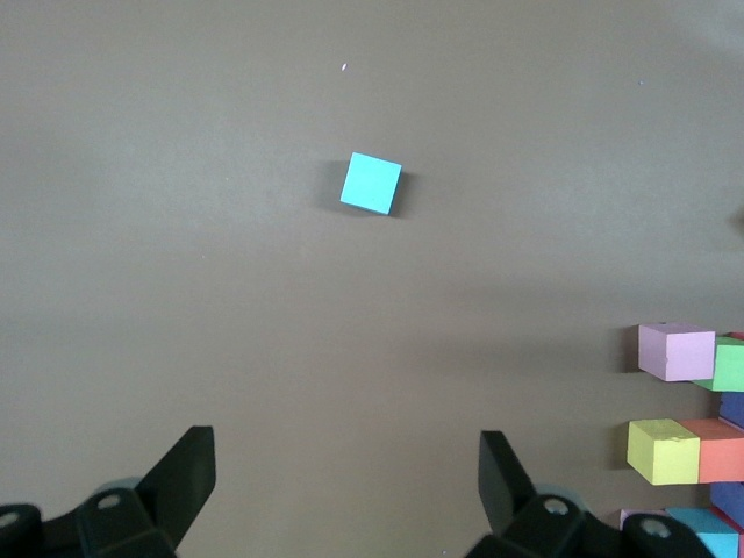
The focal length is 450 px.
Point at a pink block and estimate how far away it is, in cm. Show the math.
Pixel: (675, 351)
Edges: (677, 323), (677, 380)
Size in the image = 380 − 323 = 57 px
Physical size ≈ 7.5 cm
Distance from the camera = focal length × physical size / size in the image = 450 × 7.5 / 57 = 59.2 cm
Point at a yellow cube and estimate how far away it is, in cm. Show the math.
Pixel: (663, 448)
Edges: (664, 420), (664, 484)
Size in the image = 484 − 420 = 64 px
Physical size ≈ 8.3 cm
Distance from the camera = focal length × physical size / size in the image = 450 × 8.3 / 64 = 58.4 cm
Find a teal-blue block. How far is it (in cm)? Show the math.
Pixel: (370, 185)
Edges: (364, 209), (377, 158)
Size in the image = √((377 − 364)² + (209 − 158)²) = 53 px
Physical size ≈ 6.1 cm
Distance from the camera = focal length × physical size / size in the image = 450 × 6.1 / 53 = 51.8 cm
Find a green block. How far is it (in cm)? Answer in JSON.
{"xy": [724, 371], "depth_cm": 55.4}
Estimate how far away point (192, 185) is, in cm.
58.8
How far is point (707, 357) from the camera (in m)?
0.551
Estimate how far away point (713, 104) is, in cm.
57.5
